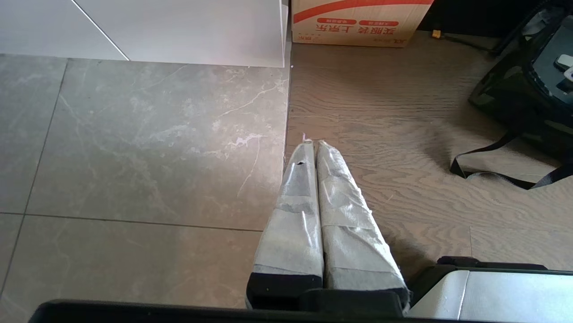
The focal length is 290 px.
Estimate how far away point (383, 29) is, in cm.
71.7
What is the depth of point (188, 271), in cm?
64.6
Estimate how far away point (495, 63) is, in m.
0.772
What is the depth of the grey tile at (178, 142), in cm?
74.4
